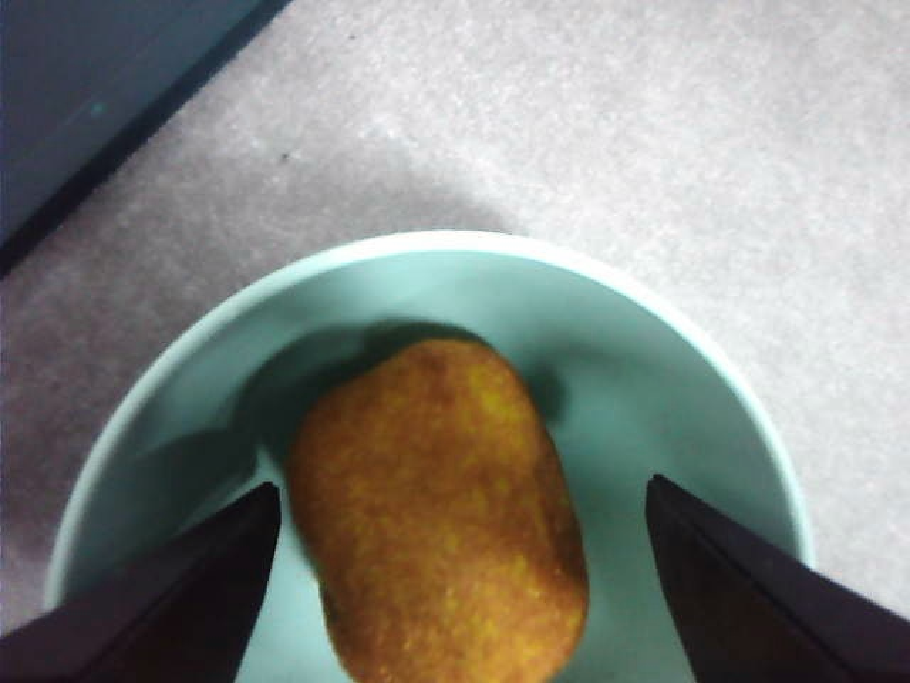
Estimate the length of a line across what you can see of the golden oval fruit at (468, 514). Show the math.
True span ≈ 5.0 cm
Edge pixels: (309, 562), (565, 486)
Apparent span = √((565 - 309)² + (562 - 486)²) = 267 px
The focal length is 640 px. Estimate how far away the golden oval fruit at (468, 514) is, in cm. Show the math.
Distance from the camera = focal length · true span / apparent span = 640 · 5.0 / 267 = 12.0 cm
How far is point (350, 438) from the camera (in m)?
0.117
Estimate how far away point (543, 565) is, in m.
0.115
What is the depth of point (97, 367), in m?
0.147
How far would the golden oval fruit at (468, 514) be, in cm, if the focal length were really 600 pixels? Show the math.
Distance from the camera = focal length · true span / apparent span = 600 · 5.0 / 267 = 11.2 cm
